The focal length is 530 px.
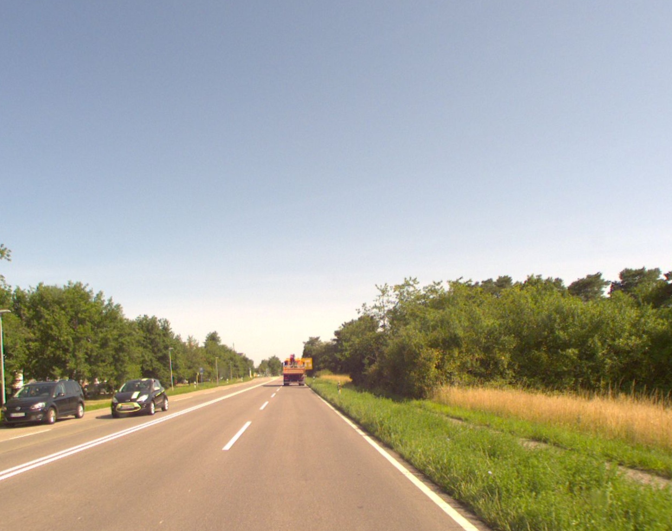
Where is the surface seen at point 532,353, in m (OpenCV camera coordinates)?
(8.81, 4.04, 24.60)

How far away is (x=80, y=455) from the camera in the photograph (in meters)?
9.16

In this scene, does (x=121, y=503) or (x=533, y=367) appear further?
(x=533, y=367)

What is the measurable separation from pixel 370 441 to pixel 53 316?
42.9m

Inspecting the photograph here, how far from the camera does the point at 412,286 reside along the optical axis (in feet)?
173

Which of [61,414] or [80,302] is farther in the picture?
[80,302]

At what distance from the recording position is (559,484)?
220 inches

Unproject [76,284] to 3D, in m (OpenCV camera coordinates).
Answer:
(-23.41, 1.65, 45.56)

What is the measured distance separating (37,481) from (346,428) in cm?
845

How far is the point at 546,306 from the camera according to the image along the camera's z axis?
26.7 metres

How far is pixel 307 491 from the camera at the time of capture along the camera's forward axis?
20.9 ft

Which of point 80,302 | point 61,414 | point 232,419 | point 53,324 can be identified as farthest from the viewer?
point 80,302

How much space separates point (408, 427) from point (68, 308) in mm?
40586

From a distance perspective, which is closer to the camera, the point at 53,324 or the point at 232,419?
the point at 232,419

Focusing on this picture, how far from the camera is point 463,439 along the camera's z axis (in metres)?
9.02

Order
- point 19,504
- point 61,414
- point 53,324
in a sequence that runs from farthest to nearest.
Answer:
point 53,324
point 61,414
point 19,504

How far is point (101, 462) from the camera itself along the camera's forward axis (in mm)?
8396

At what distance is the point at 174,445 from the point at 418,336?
64.3 feet

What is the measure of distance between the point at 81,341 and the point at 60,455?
37533 millimetres

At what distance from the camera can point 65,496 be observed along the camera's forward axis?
603 centimetres

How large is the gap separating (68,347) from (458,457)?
41.5 metres

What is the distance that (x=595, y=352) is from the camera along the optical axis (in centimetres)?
2214

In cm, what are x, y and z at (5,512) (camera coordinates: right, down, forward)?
(-377, 272, 523)
